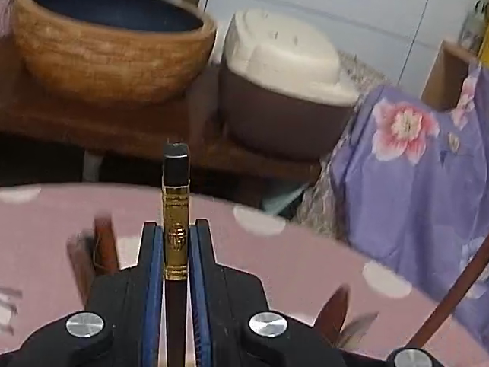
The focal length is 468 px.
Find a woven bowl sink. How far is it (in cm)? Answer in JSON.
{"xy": [115, 47], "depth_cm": 71.7}
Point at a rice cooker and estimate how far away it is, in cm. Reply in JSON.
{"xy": [282, 78], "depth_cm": 68.9}
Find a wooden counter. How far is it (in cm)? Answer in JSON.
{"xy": [23, 100], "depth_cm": 76.0}
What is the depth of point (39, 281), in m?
0.43
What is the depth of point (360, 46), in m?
1.19
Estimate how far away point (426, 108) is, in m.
0.81
